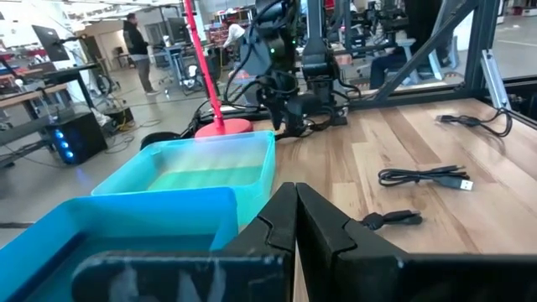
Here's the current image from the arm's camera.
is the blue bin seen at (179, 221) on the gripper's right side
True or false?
false
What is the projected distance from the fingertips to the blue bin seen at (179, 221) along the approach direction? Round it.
21 centimeters
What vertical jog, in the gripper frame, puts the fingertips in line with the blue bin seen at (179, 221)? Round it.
down: 15 centimeters
